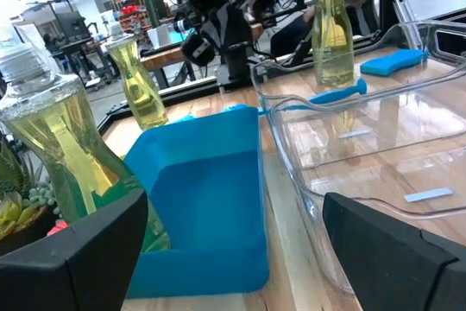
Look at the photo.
### Horizontally, is the small green potted plant near (13, 218) to the left or right of the gripper in the frame? Return JSON.
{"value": "left"}

### Given the fingertips' 7 inches straight-line range, does the tray near (193, 159) lie out of range? Return JSON.
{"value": true}

### Moving the tray near (193, 159) toward the small green potted plant near (13, 218): up or down, as seen in the picture? Return JSON.
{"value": "down"}

